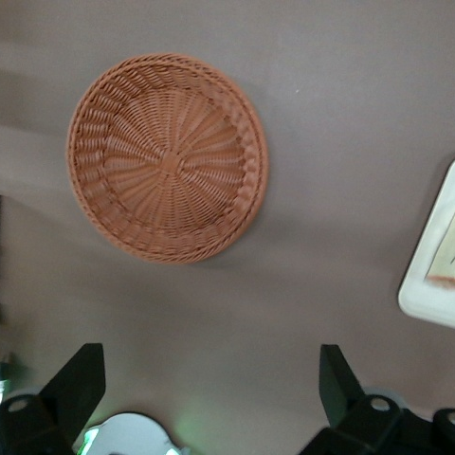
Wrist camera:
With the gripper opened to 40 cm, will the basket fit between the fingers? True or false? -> true
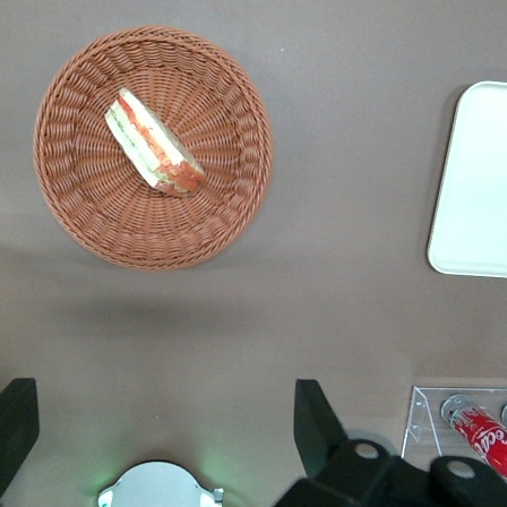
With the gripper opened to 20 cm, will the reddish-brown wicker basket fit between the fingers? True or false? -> false
